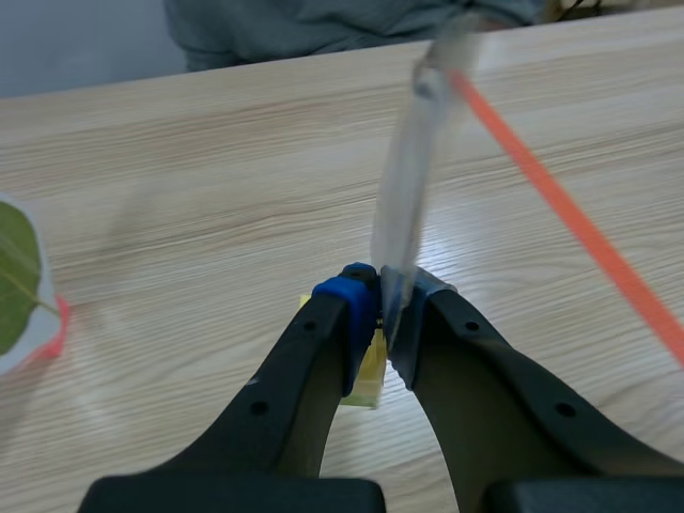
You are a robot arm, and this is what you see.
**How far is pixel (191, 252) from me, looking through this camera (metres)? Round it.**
The estimated depth of pixel (191, 252) from the camera is 0.29 m.

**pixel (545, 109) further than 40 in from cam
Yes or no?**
no

